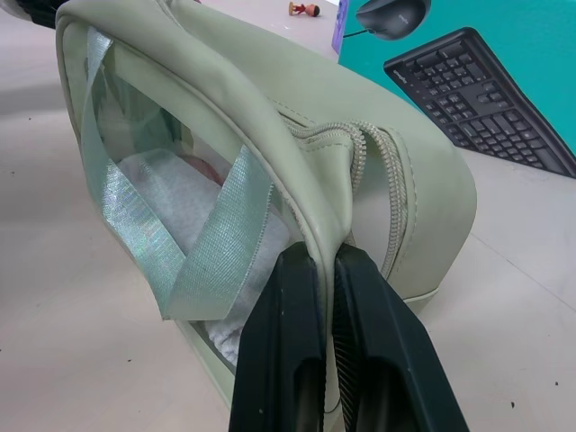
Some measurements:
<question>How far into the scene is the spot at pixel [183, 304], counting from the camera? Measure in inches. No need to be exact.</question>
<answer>Relative to the camera, the spot at pixel [183, 304] sits at a depth of 5 inches.</answer>
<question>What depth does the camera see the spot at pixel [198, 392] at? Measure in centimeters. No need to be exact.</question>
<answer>The z-distance from the camera to the spot at pixel [198, 392] is 20 centimeters.</answer>
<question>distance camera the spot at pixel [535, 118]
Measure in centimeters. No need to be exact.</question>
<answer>The spot at pixel [535, 118] lies at roughly 37 centimeters from the camera.</answer>
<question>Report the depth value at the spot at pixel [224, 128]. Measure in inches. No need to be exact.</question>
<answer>The distance from the camera to the spot at pixel [224, 128] is 4 inches.</answer>
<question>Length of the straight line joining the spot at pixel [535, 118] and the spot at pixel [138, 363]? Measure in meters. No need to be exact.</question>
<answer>The real-world distance between the spot at pixel [535, 118] and the spot at pixel [138, 363] is approximately 0.44 meters.</answer>
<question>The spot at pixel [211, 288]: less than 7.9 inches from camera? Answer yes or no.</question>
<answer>yes</answer>
